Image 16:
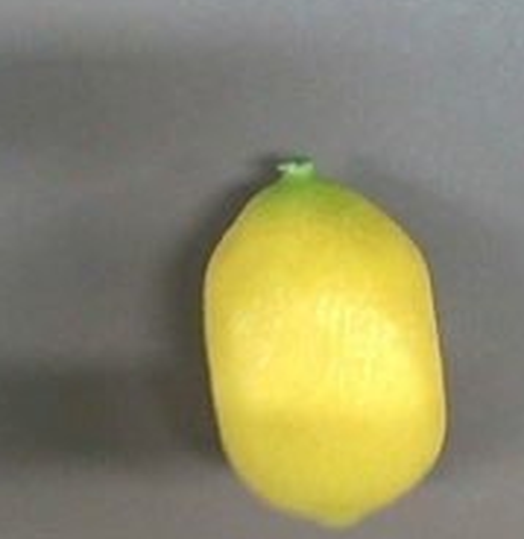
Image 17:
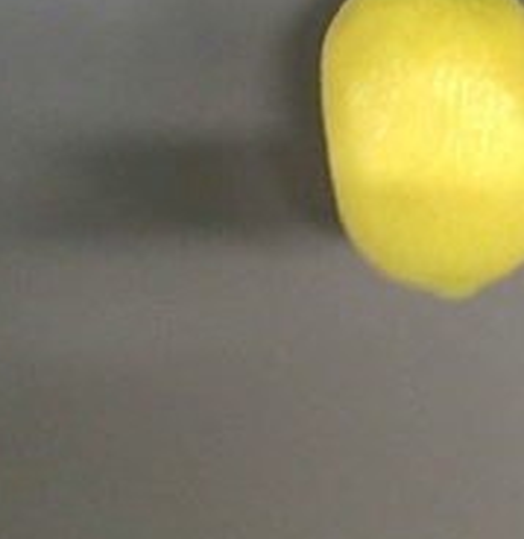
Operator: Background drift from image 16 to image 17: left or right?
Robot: right
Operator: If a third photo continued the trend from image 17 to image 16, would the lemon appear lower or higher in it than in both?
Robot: lower
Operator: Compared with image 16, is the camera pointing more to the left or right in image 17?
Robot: left
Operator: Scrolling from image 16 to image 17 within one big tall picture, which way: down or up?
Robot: down
